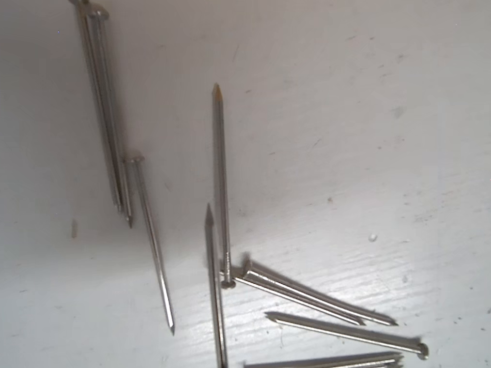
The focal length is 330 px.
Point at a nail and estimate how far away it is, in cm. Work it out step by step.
Location: (412, 345)
Opposite edges: (270, 311), (428, 351)
Apparent span = √((428 - 270)² + (351 - 311)²) = 163 px
Actual span ≈ 7.4 cm
Distance from the camera = focal length · actual span / apparent span = 330 · 7.4 / 163 = 15.0 cm
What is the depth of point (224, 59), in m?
0.122
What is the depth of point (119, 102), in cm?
12.4
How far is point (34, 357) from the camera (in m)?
0.149
